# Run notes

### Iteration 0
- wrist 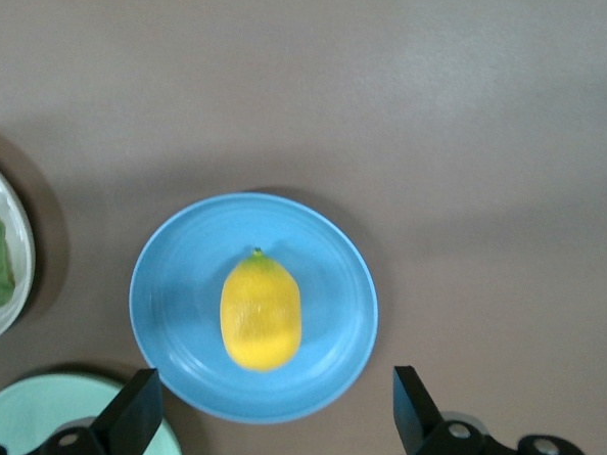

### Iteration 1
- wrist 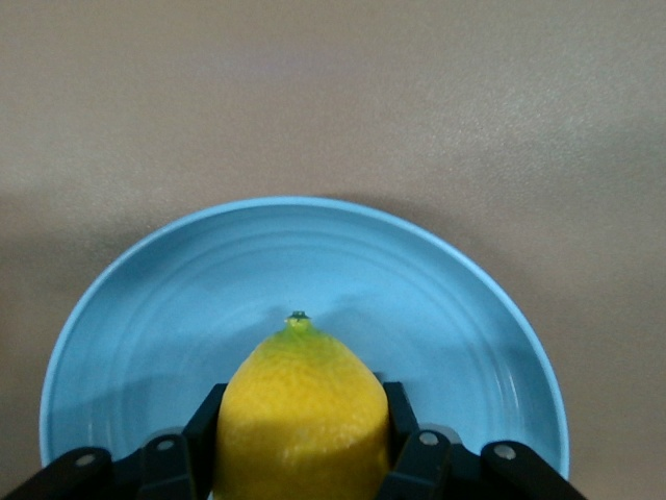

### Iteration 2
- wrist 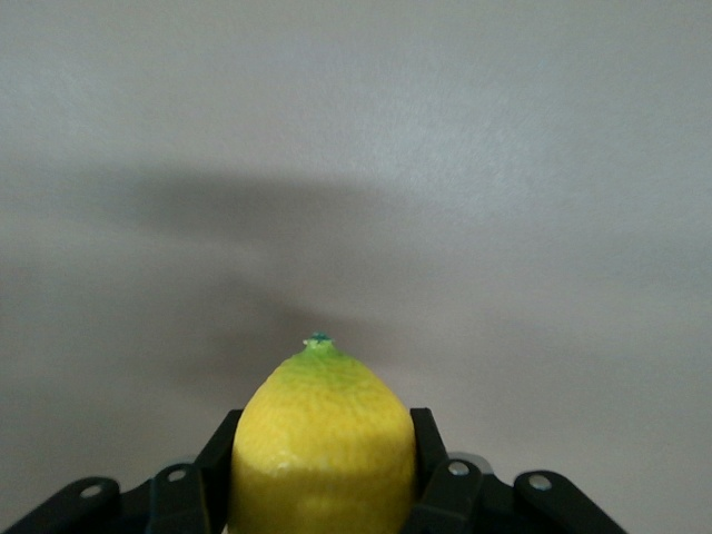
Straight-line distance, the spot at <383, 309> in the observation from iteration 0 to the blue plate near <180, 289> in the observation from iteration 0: 171 millimetres.
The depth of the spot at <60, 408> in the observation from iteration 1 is 157 millimetres.
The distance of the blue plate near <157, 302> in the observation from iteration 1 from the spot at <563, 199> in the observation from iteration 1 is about 164 millimetres.
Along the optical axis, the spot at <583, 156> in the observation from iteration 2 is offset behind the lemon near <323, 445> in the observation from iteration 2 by 117 millimetres.
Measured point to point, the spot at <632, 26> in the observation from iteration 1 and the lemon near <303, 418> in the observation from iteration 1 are 176 millimetres apart.
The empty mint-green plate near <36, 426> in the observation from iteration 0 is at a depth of 369 millimetres.
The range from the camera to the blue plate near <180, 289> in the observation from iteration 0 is 328 millimetres.
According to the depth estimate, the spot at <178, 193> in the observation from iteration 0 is 319 millimetres from the camera.
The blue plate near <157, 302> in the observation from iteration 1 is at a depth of 159 millimetres.
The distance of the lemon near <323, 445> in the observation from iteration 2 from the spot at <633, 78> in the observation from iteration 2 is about 246 millimetres.
